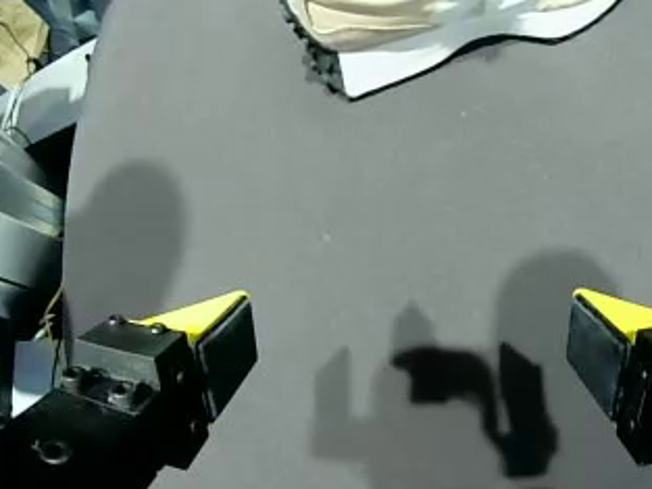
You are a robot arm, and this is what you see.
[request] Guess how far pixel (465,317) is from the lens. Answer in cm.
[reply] Approximately 24.3 cm.
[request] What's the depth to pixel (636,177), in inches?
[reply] Approximately 8.8 in.
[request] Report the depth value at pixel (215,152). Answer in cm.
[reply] Approximately 32.8 cm.
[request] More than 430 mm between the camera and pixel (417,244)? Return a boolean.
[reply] False
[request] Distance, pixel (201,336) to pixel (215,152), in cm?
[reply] Approximately 25.6 cm.
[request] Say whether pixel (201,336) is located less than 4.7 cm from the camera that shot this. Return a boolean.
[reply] False
